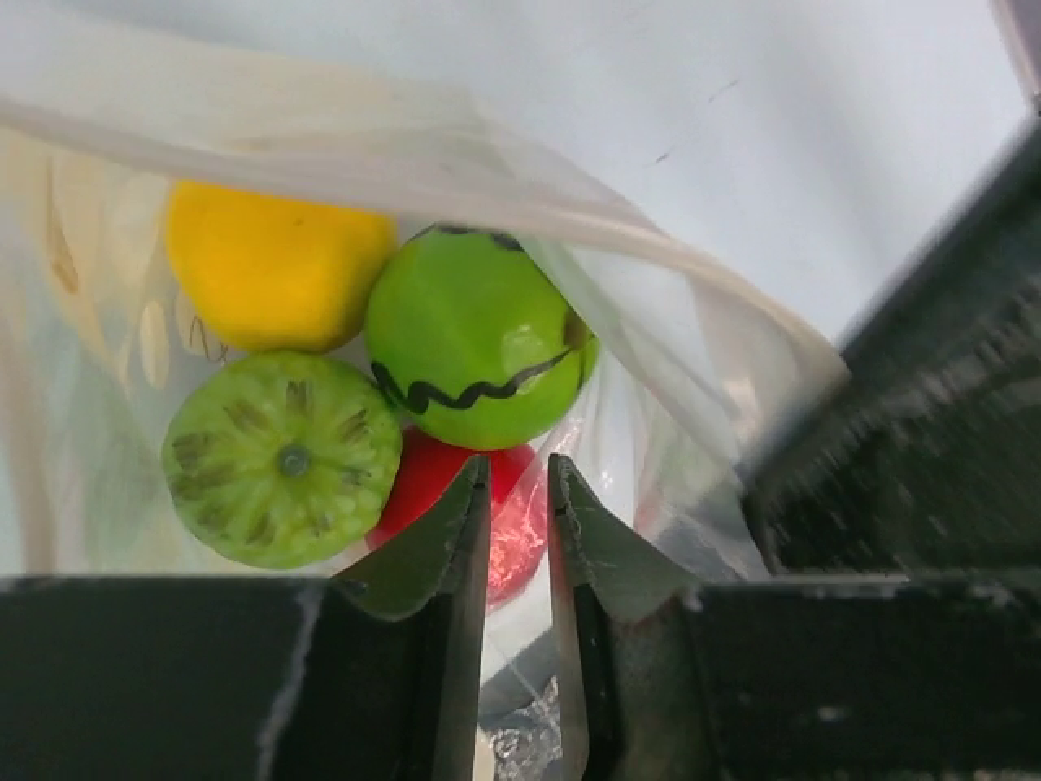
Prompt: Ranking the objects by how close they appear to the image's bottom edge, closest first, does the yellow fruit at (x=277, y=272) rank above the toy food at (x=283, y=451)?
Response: No.

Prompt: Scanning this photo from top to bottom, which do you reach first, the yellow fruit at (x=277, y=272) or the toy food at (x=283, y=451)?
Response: The yellow fruit.

